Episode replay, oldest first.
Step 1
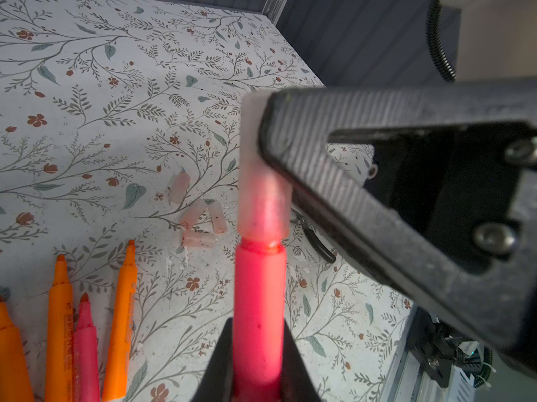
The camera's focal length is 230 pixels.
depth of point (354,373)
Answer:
10.9 in
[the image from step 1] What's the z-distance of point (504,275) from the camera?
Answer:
2.3 in
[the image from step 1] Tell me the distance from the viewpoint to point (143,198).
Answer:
9.6 in
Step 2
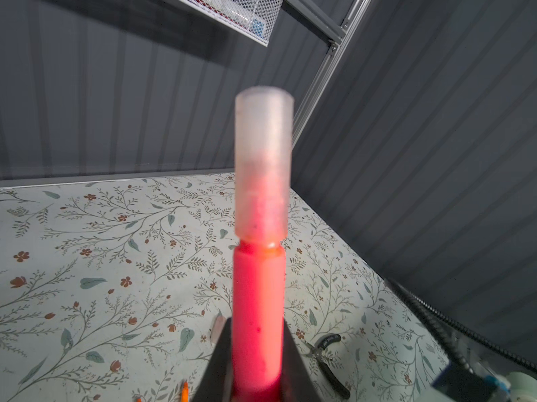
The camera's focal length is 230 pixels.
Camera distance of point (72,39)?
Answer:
13.0 in
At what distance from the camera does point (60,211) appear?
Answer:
14.3 in
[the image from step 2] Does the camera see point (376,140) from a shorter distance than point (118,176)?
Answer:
no
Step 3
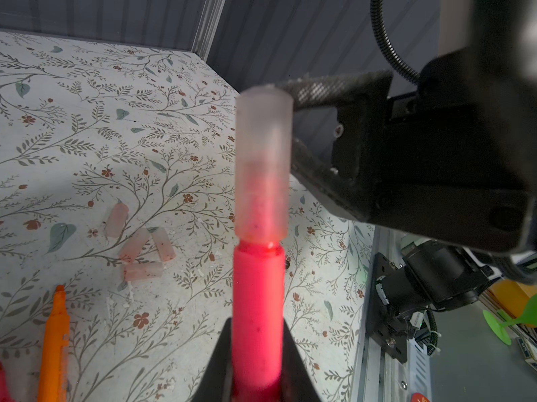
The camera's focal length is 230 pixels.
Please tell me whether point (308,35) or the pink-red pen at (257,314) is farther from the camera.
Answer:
point (308,35)
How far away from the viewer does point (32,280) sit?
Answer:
7.0 in
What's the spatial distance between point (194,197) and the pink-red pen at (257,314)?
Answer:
11.7 in
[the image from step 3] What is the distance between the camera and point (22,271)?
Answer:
7.0 in
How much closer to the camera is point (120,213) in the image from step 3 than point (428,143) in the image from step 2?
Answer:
14.6 in
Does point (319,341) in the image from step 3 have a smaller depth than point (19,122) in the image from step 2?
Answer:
yes
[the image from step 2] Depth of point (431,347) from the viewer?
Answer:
21.9 in
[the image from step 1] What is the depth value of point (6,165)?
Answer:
7.6 in
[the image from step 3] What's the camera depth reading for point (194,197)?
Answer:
13.0 in
